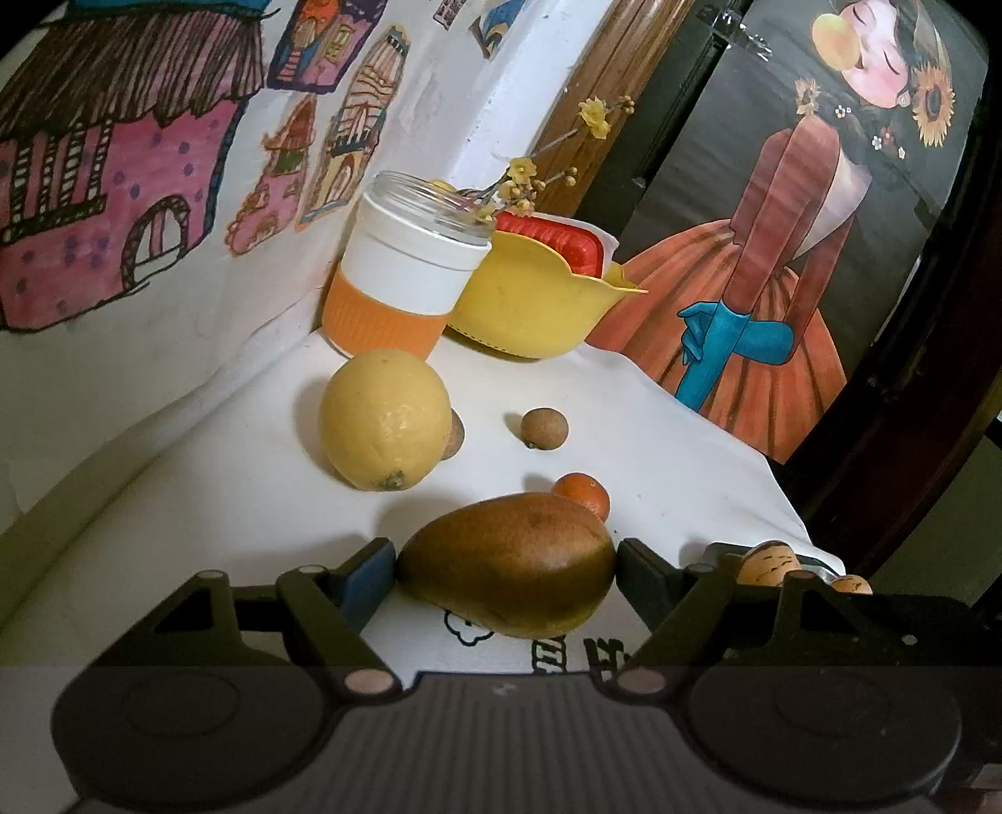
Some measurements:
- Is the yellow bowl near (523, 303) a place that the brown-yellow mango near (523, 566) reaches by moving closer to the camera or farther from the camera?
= farther
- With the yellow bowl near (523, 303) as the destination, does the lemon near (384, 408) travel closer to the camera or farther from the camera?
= farther
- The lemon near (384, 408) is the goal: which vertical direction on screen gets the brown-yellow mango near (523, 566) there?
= up
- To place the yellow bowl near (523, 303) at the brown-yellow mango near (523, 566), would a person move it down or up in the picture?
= down
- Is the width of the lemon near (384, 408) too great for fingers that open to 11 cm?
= No
